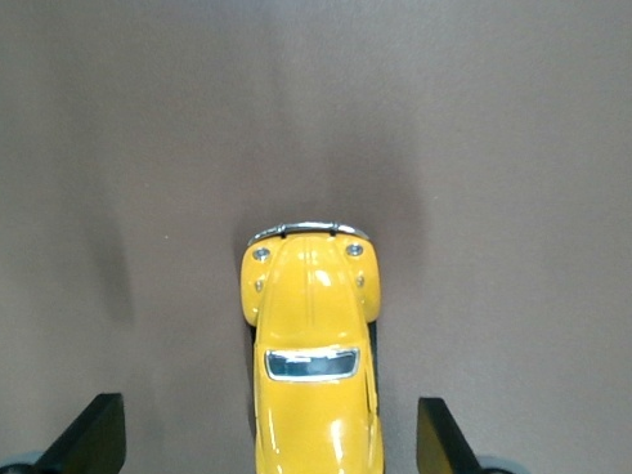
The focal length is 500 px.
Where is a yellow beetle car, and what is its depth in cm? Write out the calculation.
Location: (309, 285)
Opposite edges: (254, 375), (375, 371)
Size in pixels = √((375 − 254)² + (375 − 371)²) = 121 px
Actual size ≈ 3.9 cm
Depth = focal length × actual size ÷ size in pixels = 500 × 3.9 ÷ 121 = 16.1 cm
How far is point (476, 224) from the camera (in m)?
0.18
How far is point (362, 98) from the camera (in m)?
0.17
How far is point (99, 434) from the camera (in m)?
0.13
